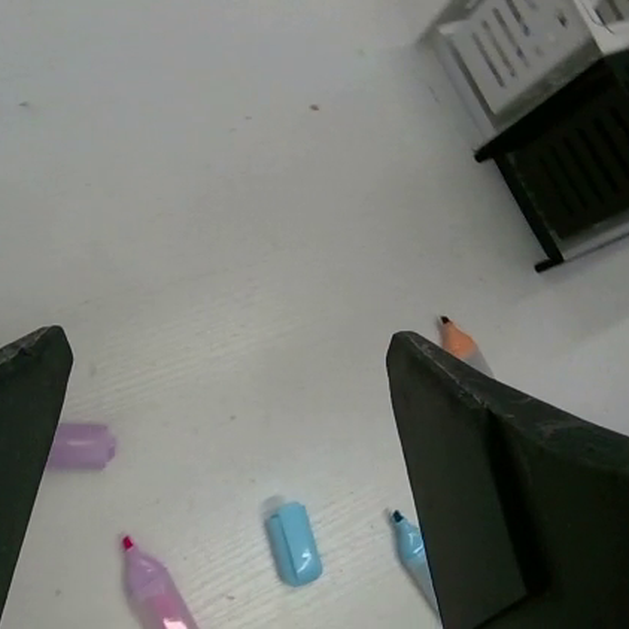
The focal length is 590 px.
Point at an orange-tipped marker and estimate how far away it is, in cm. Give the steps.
Location: (458, 339)
Opposite edges: (441, 328), (491, 371)
Span in the image = √((491 − 441)² + (371 − 328)²) = 66 px
Real span ≈ 4.7 cm
Distance from the camera = focal length × real span ÷ span in the image = 590 × 4.7 ÷ 66 = 42.0 cm
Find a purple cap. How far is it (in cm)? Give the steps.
Location: (84, 446)
Opposite edges: (81, 424), (81, 468)
Span in the image = 468 − 424 = 44 px
Real span ≈ 2.4 cm
Distance from the camera = focal length × real span ÷ span in the image = 590 × 2.4 ÷ 44 = 32.2 cm
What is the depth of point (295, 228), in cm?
40.7
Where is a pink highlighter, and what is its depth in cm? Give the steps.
Location: (157, 599)
Opposite edges: (130, 598), (170, 578)
Span in the image = √((170 − 130)² + (598 − 578)²) = 45 px
Real span ≈ 2.3 cm
Distance from the camera = focal length × real span ÷ span in the image = 590 × 2.3 ÷ 45 = 30.2 cm
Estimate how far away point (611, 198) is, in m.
0.389
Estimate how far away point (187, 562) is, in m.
0.328
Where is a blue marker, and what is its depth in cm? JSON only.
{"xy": [412, 553], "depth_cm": 35.8}
